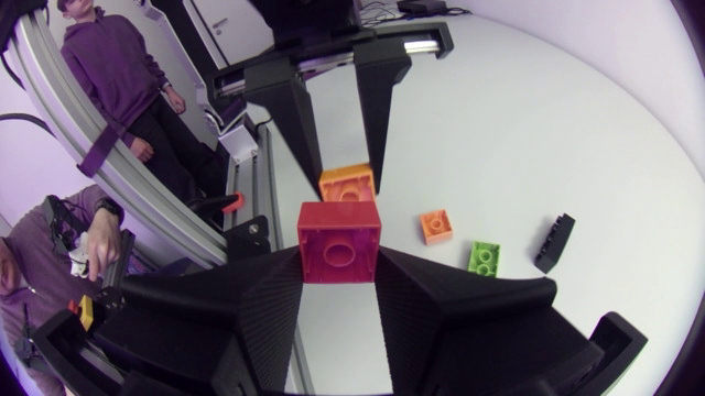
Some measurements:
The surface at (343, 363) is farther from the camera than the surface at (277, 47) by 8.9 cm.
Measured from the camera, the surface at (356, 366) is 20.8 cm away.
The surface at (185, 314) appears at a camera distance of 3.7 cm.
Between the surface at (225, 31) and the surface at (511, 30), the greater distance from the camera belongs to the surface at (225, 31).
